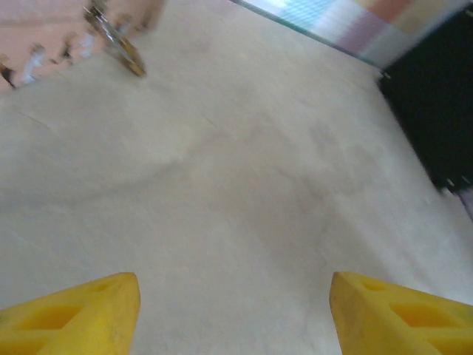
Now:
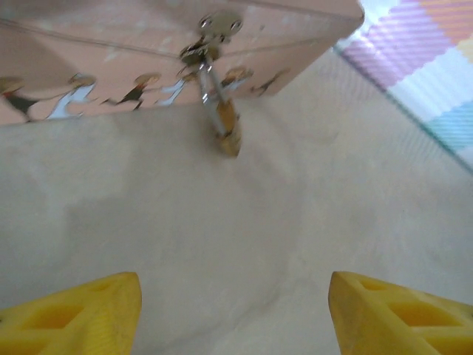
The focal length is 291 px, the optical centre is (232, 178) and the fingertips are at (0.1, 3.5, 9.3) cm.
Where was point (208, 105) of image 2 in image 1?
[115, 44]
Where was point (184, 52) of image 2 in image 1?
[86, 15]
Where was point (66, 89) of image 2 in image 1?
[28, 57]
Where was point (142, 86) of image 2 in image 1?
[69, 45]
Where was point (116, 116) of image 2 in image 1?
[61, 72]
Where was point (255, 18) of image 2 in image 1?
out of view
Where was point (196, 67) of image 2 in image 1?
[97, 23]
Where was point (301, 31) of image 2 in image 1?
out of view
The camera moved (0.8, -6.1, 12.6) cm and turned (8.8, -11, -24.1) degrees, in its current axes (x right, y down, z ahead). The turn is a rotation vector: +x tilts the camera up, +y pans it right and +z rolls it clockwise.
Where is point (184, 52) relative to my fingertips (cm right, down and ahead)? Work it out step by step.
Same point in image 1: (86, 15)
Lens distortion: small
Corrected for the turn = (86, 15) rotated by (-8.8, 11, 24.1) degrees = (216, 47)
Parallax in x = 216 − 184 = 32 px
Pixels from centre = 216 − 232 = -16 px
Depth = (focal length × move right − pixels from centre × move ahead) / parallax = (291 × 0.8 − (-16) × 12.6) / 32 = (232.8 − (-201.6)) / 32 = 434.4 / 32 = 13.6 cm
Right of the camera = (x − centre x) × depth / focal length = (184 − 232) × 13.6 / 291 = -2.2 cm
Down from the camera = (y − centre y) × depth / focal length = (52 − 178) × 13.6 / 291 = -5.9 cm
Offset = (right, down, depth) − fingertips = (-2.2, -5.9, 13.6) − (0.1, 3.5, 9.3) = (-2.3, -9.4, 4.3) cm
Between the fingers? no
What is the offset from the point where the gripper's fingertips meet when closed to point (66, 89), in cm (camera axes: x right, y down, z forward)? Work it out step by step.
Same point in image 1: (28, 57)
Lens distortion: small
Corrected for the turn = (28, 57) rotated by (-8.8, 11, 24.1) degrees = (157, 63)
Parallax in x = 157 − 66 = 91 px
Pixels from centre = 157 − 232 = -75 px
Depth = (focal length × move right − pixels from centre × move ahead) / parallax = (291 × 0.8 − (-75) × 12.6) / 91 = (232.8 − (-945)) / 91 = 1177.8 / 91 = 12.9 cm
Right of the camera = (x − centre x) × depth / focal length = (66 − 232) × 12.9 / 291 = -7.4 cm
Down from the camera = (y − centre y) × depth / focal length = (89 − 178) × 12.9 / 291 = -3.9 cm
Offset = (right, down, depth) − fingertips = (-7.4, -3.9, 12.9) − (0.1, 3.5, 9.3) = (-7.5, -7.4, 3.6) cm
Between the fingers? no
